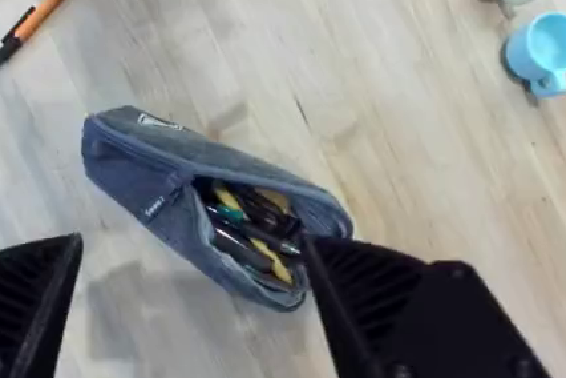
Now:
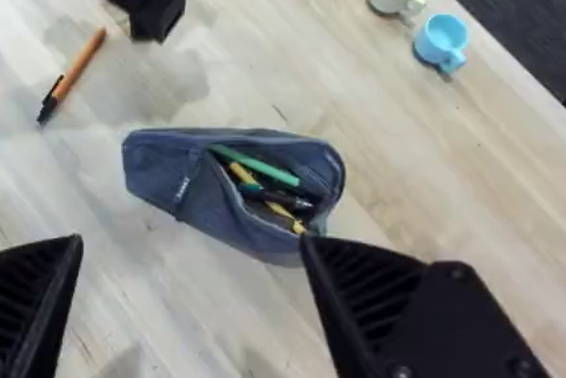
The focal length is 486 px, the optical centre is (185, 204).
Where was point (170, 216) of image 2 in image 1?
[132, 217]
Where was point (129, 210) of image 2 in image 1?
[84, 199]
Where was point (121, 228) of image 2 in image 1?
[71, 220]
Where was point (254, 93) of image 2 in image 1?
[274, 75]
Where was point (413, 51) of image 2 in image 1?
[502, 56]
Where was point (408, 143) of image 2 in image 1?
[453, 179]
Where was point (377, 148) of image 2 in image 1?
[412, 178]
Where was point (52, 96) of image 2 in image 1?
[14, 35]
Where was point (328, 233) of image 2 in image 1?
hidden
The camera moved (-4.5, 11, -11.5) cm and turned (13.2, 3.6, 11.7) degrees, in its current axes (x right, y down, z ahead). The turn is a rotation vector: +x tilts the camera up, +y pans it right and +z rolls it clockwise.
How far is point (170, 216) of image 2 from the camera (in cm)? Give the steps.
In image 1: (132, 217)
Lens distortion: small
Corrected for the turn = (132, 217) rotated by (-13.2, -3.6, -11.7) degrees = (114, 346)
Shift in y = 346 - 216 = 130 px
Pixels from centre = 346 - 204 = 142 px
Depth = (focal length * move down - pixels from centre * move ahead) / shift = (486 * 11 - 142 * (-11.5)) / 130 = (5346 - (-1633)) / 130 = 6979 / 130 = 53.7 cm
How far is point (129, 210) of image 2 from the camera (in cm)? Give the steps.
In image 1: (84, 199)
Lens distortion: small
Corrected for the turn = (84, 199) rotated by (-13.2, -3.6, -11.7) degrees = (61, 338)
Shift in y = 338 - 210 = 128 px
Pixels from centre = 338 - 204 = 134 px
Depth = (focal length * move down - pixels from centre * move ahead) / shift = (486 * 11 - 134 * (-11.5)) / 128 = (5346 - (-1541)) / 128 = 6887 / 128 = 53.8 cm
